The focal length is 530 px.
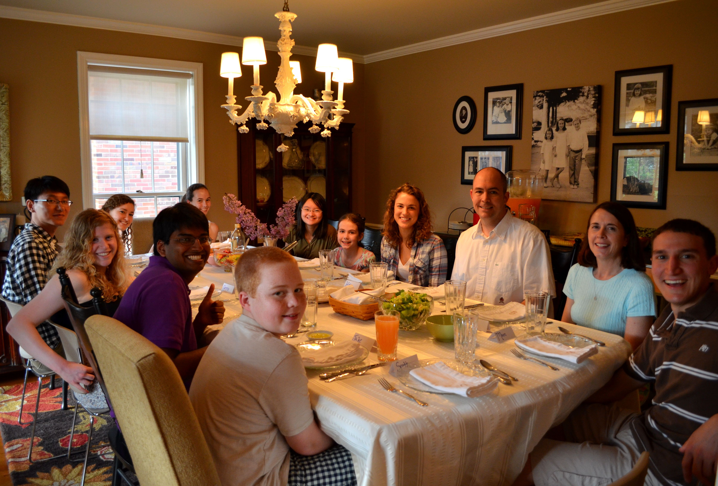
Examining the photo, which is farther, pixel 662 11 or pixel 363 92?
pixel 363 92

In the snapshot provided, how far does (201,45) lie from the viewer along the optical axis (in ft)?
17.0

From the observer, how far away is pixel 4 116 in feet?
14.1

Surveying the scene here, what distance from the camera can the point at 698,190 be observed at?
3.75 m

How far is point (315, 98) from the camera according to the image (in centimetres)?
580

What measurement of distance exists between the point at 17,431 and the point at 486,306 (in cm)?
253

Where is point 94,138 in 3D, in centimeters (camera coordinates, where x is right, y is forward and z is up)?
(-239, 482, 94)

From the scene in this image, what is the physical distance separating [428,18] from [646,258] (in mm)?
2640

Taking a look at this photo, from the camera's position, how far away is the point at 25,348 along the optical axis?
2.08 metres

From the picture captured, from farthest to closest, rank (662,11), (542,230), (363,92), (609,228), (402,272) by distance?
(363,92)
(542,230)
(662,11)
(402,272)
(609,228)

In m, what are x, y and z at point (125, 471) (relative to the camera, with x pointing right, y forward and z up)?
(-0.75, 1.72, -0.74)

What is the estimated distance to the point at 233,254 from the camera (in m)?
3.18

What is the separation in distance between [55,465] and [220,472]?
1.70m

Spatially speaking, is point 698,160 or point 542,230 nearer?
point 698,160

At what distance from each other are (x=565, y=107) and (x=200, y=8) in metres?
3.10

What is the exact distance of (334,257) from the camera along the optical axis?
3484mm

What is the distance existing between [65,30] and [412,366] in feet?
14.9

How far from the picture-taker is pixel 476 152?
17.0 feet

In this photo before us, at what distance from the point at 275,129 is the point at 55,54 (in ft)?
6.31

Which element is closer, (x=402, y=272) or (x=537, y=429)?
(x=537, y=429)

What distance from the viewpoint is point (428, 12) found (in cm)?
442

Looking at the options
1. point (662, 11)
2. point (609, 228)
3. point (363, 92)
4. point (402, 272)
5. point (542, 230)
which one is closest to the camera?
point (609, 228)

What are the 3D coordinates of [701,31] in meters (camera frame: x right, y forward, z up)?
(2.36, 3.67, 1.45)
